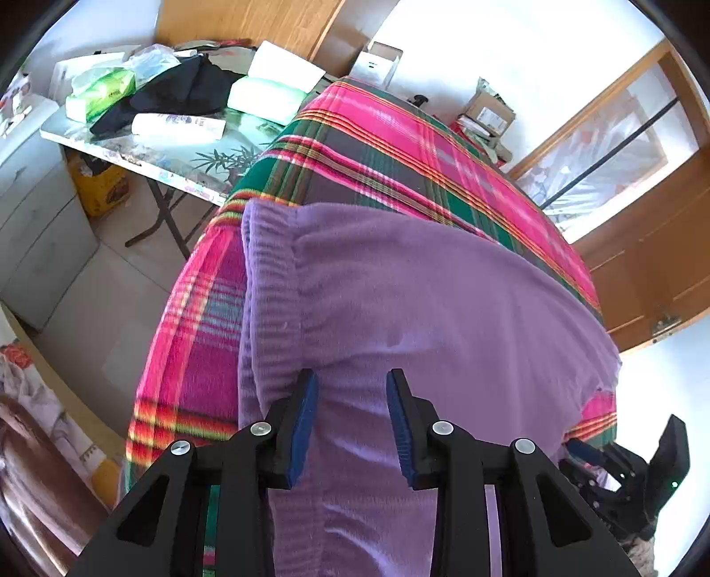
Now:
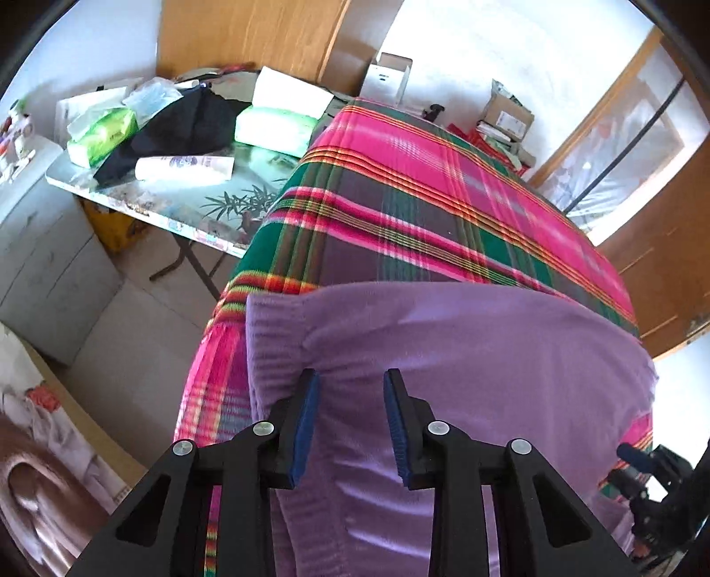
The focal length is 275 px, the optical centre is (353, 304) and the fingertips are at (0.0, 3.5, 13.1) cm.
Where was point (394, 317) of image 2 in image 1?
[374, 236]
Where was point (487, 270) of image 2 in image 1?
[451, 222]
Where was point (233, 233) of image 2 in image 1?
[220, 184]
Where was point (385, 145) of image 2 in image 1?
[368, 115]
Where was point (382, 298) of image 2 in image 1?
[364, 218]
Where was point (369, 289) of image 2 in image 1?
[352, 210]
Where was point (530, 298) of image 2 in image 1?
[493, 250]
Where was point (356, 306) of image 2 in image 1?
[341, 221]
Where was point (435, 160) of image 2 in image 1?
[411, 134]
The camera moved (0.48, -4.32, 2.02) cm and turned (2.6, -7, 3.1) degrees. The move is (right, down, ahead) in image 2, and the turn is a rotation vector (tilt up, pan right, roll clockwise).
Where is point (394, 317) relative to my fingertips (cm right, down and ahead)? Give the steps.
Same point in image 1: (374, 236)
Lens distortion: small
Without the rotation = (374, 236) rotated by (-2.6, 7, -3.1) degrees = (404, 246)
Parallax in y = 246 - 317 = -71 px
Pixels from centre = 246 - 304 = -58 px
Depth = (focal length × move down - pixels from centre × move ahead) / parallax = (275 × (-4.32) - (-58) × 2.02) / (-71) = (-1188 - (-117.16)) / (-71) = -1070.84 / (-71) = 15.1 cm
Right of the camera = (x - centre x) × depth / focal length = (394 - 353) × 15.1 / 275 = 2.3 cm
Down from the camera = (y - centre y) × depth / focal length = (317 - 304) × 15.1 / 275 = 0.7 cm
Offset = (right, down, depth) - fingertips = (2.3, 0.7, 15.1) - (0.0, 3.5, 13.1) = (2.3, -2.8, 2.0) cm
Between the fingers? no
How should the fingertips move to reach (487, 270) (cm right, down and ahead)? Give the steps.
Same point in image 1: (451, 222)
Lens distortion: too large to triangulate
Estimated depth ≈ 21.1 cm
Right of the camera ≈ 11.2 cm
Down from the camera ≈ -2.9 cm
Offset = (right, down, depth) - fingertips = (11.2, -2.9, 21.1) - (0.0, 3.5, 13.1) = (11.2, -6.4, 8.0) cm
Between the fingers? no
